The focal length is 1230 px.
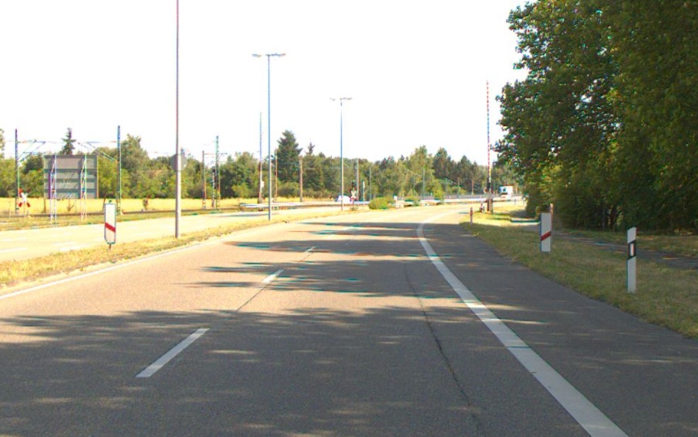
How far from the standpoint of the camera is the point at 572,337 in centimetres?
1393

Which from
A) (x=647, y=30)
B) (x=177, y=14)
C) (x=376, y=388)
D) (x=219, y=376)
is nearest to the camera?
(x=376, y=388)

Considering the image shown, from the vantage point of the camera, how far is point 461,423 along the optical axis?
337 inches

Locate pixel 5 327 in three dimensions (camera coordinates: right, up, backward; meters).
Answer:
(-4.11, -1.24, -14.92)

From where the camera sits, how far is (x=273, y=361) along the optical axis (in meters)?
11.8

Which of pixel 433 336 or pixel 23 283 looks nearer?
pixel 433 336

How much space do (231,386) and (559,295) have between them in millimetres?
11007

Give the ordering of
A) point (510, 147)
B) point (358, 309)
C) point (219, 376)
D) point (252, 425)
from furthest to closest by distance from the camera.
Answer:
point (510, 147) > point (358, 309) > point (219, 376) > point (252, 425)

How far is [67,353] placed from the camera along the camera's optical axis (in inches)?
489

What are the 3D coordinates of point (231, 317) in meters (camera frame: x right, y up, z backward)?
(-1.54, -1.23, -16.20)

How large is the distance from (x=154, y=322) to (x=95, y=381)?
503 cm

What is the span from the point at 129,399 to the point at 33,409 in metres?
0.77

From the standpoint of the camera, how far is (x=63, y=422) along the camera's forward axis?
865 centimetres

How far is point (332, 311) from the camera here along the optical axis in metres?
17.0

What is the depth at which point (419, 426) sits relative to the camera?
8511 millimetres

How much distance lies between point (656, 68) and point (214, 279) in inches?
781

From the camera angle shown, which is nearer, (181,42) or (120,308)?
(120,308)

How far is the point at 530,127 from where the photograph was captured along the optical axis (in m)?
63.9

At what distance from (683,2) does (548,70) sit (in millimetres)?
30583

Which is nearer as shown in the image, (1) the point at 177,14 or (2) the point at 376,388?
(2) the point at 376,388

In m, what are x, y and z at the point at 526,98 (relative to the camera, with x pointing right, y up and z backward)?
(8.97, 5.77, -62.06)

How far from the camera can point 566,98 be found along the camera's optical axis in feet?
201

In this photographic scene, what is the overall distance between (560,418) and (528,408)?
0.50 metres
